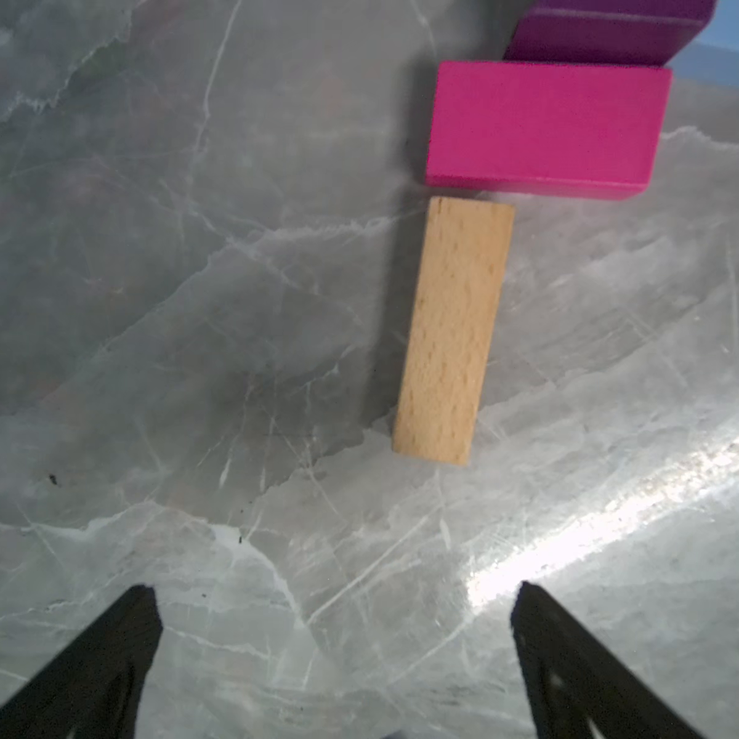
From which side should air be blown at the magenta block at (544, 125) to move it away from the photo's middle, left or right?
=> left
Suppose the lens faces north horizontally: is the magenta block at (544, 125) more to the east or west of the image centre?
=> east
